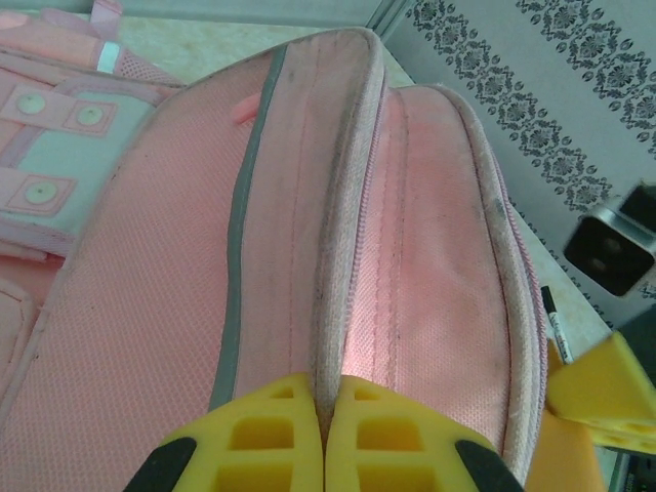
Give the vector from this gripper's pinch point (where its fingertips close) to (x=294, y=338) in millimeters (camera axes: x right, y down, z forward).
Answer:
(-8, -12, 8)

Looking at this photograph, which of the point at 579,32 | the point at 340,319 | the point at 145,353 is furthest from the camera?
the point at 579,32

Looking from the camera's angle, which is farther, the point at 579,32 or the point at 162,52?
the point at 579,32

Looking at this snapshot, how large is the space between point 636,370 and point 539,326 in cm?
7.7

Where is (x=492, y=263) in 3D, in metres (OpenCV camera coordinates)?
(0.048, 0.004, 0.113)

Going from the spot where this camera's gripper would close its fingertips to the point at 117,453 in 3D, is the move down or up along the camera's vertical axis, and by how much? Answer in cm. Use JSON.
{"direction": "down", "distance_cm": 3.6}

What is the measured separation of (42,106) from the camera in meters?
0.27

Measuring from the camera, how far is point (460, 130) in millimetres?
144

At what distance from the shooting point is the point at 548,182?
679 mm

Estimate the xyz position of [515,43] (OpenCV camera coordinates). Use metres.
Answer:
(0.313, -0.332, 0.644)

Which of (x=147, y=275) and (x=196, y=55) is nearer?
(x=147, y=275)

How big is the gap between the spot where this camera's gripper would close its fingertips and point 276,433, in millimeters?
23

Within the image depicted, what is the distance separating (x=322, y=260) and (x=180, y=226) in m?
0.10

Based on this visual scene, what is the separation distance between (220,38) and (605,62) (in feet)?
1.77

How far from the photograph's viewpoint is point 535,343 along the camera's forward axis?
0.10 m

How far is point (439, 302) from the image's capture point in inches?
4.44

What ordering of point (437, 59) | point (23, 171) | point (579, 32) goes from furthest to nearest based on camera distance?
point (437, 59)
point (579, 32)
point (23, 171)

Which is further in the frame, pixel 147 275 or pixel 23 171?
pixel 23 171

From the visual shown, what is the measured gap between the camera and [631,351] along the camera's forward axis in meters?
0.15

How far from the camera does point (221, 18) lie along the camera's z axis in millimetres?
511

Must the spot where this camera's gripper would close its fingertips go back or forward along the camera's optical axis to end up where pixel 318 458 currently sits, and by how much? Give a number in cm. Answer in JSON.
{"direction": "back", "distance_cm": 3.3}

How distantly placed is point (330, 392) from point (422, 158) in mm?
89

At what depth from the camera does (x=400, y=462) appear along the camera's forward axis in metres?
0.06

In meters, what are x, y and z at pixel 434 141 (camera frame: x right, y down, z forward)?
(0.040, -0.038, 0.142)

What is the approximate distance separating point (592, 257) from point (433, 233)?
5.97 inches

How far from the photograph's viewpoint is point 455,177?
133 millimetres
